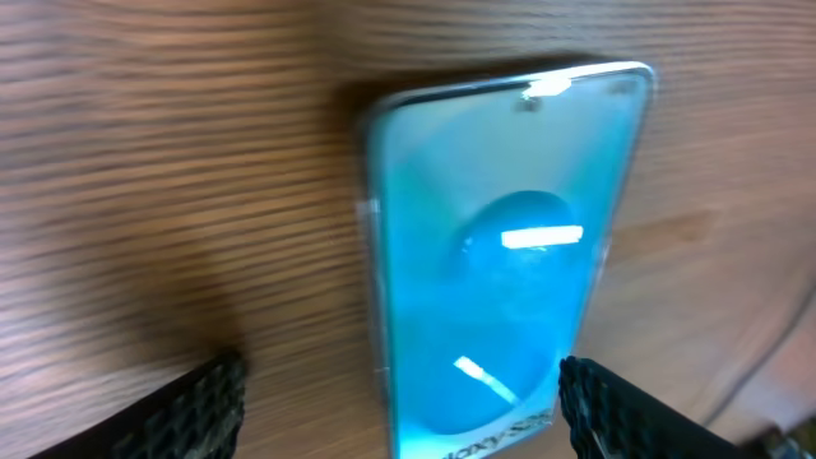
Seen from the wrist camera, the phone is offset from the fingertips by 2.0 cm right.
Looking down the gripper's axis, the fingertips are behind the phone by 1.5 cm.
